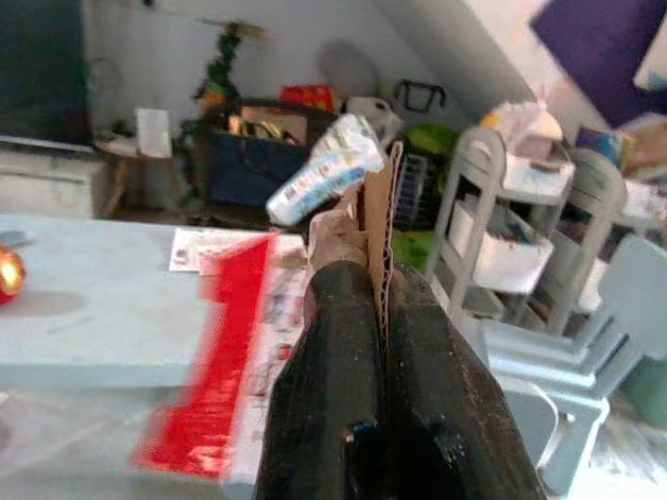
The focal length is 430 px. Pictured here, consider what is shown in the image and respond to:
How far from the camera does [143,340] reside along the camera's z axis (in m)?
0.68

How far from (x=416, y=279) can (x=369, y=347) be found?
2.2 centimetres

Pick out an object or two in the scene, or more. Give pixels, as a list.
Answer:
- card (382, 221)

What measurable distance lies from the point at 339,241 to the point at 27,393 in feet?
4.21

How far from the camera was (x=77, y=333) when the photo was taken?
2.194 ft

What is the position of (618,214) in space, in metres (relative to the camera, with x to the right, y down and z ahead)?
(0.770, -0.094, 1.155)

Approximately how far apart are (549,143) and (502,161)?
18.6cm

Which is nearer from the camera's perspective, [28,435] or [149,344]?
[149,344]

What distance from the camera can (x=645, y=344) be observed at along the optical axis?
36.66 inches

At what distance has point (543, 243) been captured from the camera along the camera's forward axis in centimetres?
125.4

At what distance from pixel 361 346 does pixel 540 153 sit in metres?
1.35

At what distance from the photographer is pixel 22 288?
2.463 ft

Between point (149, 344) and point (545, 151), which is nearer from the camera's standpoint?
point (149, 344)

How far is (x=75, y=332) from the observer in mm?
671

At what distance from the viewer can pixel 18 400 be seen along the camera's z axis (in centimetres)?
105.3

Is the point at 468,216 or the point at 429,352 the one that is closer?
the point at 429,352

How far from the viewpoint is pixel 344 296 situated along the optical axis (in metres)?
0.07

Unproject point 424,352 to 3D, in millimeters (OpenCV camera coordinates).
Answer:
(14, 15, 65)
